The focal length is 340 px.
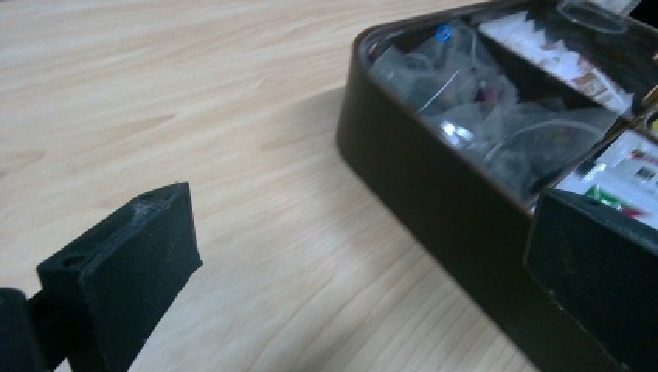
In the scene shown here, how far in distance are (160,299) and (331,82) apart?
0.723 feet

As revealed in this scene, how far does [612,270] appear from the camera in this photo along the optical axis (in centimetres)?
6.7

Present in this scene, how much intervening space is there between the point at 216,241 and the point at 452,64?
173mm

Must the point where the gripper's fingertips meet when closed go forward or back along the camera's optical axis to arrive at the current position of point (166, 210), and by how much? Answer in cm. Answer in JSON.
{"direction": "back", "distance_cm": 3.5}

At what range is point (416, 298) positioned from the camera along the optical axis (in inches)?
6.41

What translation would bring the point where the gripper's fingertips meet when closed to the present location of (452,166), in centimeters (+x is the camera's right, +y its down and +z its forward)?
(4.3, -1.5, 3.1)

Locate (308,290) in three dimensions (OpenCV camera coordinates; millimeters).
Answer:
(-9, 50, 158)

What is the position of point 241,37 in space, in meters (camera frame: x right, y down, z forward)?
(-0.074, -0.127, 0.288)

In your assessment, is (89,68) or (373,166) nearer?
(373,166)

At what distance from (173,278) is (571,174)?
0.560 ft

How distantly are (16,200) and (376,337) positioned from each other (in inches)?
7.39

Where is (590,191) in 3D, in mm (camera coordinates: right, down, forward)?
(118, 3, 149)

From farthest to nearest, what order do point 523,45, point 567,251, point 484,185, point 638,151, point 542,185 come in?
1. point 523,45
2. point 638,151
3. point 542,185
4. point 484,185
5. point 567,251

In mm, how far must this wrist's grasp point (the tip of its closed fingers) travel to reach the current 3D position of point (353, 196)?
85

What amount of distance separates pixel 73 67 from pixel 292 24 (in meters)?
0.180

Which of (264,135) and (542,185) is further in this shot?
(264,135)

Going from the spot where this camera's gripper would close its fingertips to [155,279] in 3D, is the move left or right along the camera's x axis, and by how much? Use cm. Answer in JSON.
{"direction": "left", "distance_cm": 4.8}

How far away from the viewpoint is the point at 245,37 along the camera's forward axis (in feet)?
0.948

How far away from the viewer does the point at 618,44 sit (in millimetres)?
271

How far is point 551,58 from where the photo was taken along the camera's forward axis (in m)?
0.266

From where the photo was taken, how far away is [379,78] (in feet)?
0.537

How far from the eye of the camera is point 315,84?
260 mm

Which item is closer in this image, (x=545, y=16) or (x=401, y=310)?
(x=401, y=310)

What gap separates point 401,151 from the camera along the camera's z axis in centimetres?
16.6

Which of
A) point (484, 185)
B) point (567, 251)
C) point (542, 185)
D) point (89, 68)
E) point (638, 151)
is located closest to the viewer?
point (567, 251)

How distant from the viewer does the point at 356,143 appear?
0.195 meters

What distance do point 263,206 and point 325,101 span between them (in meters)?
0.103
